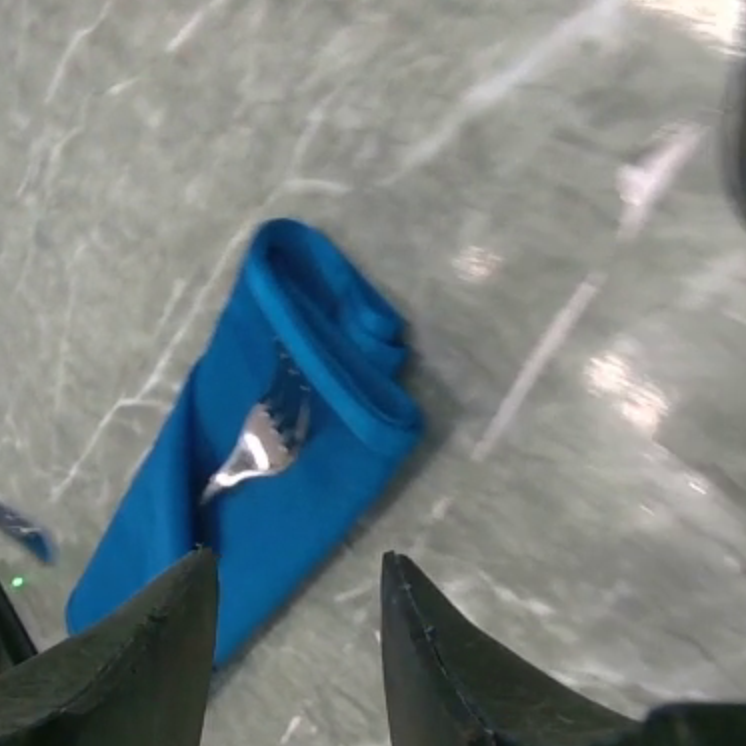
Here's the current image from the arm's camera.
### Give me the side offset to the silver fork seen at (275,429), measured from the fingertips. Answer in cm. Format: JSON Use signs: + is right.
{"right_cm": -1.2}

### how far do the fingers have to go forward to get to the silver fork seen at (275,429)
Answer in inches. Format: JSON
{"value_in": 4.1}

